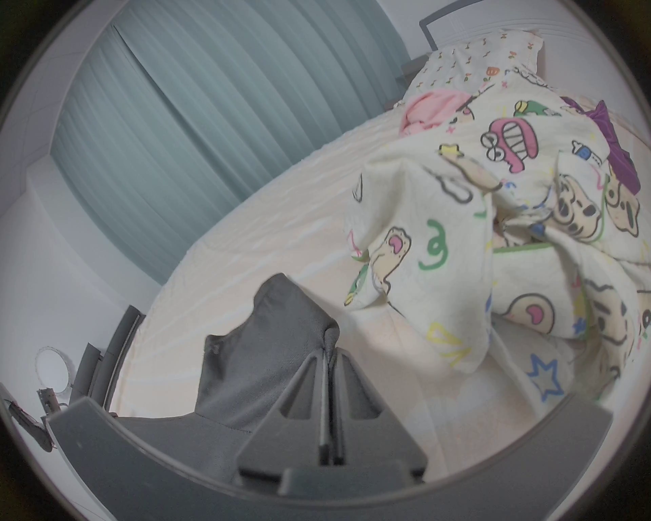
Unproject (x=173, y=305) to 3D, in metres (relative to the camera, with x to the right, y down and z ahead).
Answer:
(-0.476, 0.142, 0.434)

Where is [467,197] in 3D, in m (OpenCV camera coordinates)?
(0.052, -0.023, 0.051)

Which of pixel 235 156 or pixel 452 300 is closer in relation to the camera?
pixel 452 300

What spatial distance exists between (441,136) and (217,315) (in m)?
0.349

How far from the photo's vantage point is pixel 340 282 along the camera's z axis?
157mm

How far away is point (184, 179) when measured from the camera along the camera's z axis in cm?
109.5

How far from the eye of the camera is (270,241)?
1.005 feet

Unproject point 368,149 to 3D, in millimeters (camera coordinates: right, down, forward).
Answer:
(109, -278, 387)

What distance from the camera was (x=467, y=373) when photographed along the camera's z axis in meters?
0.066

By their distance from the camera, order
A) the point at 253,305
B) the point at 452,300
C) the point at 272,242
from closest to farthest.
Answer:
the point at 452,300 < the point at 253,305 < the point at 272,242

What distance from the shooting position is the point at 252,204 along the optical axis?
0.714 meters

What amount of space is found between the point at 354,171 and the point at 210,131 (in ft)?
4.179

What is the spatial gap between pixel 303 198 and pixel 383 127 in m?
0.425

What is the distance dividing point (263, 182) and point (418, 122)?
1266 millimetres

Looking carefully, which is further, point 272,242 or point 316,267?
point 272,242

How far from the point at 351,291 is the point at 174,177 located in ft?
5.571

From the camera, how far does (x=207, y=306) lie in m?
0.280

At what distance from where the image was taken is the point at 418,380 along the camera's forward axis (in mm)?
78

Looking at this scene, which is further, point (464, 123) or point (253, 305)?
point (253, 305)

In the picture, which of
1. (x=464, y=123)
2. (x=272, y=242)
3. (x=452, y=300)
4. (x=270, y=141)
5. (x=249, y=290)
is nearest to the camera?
(x=452, y=300)

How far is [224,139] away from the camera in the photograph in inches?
38.31

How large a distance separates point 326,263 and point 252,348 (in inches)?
4.42

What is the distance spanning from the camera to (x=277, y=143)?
105.2 centimetres
